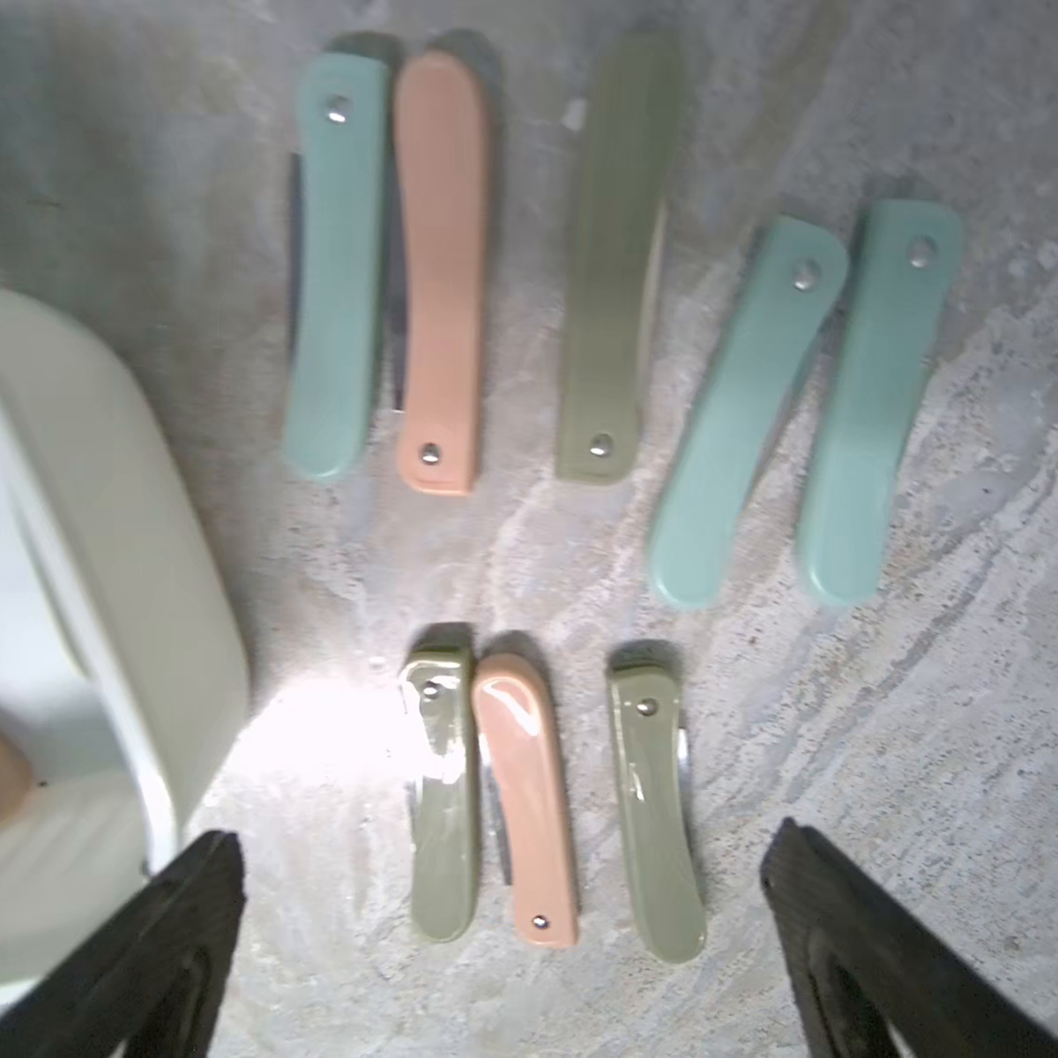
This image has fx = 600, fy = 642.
To grasp the teal fruit knife at 759,368, the gripper must open about 2 cm.
The teal fruit knife at 759,368 lies at roughly 15 cm from the camera.
